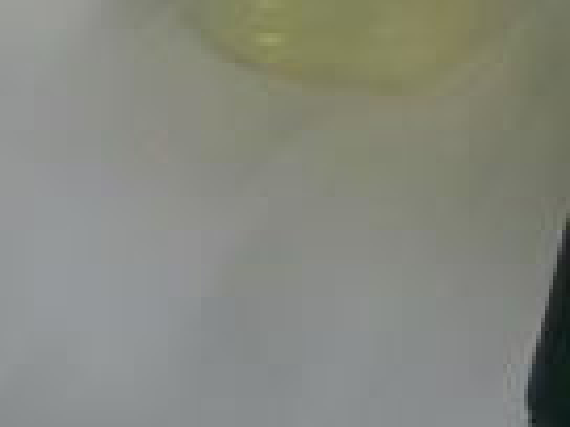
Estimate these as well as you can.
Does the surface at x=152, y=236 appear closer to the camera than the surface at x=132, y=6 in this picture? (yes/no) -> yes
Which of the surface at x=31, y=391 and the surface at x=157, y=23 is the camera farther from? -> the surface at x=157, y=23
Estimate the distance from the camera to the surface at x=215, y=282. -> roughly 16.3 cm
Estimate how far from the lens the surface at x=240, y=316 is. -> roughly 16.0 cm
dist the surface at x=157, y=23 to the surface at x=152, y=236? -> roughly 5.4 cm
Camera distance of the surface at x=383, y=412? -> roughly 15.6 cm
